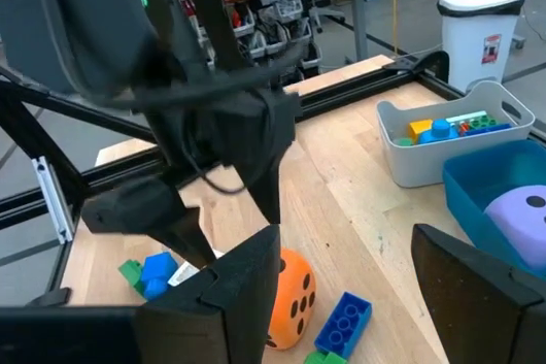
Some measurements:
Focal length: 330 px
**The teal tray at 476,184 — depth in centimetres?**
About 45.4 cm.

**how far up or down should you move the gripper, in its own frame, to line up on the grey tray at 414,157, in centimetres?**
Down 7.3 cm.

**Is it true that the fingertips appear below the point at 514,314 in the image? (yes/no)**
No.

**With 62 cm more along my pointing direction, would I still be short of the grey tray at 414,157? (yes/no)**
No.

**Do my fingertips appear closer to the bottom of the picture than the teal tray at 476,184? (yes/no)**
Yes.

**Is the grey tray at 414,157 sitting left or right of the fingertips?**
Right.

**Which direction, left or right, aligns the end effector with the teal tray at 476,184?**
Right.

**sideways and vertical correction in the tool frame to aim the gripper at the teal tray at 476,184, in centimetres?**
Right 21.5 cm and down 10.9 cm.

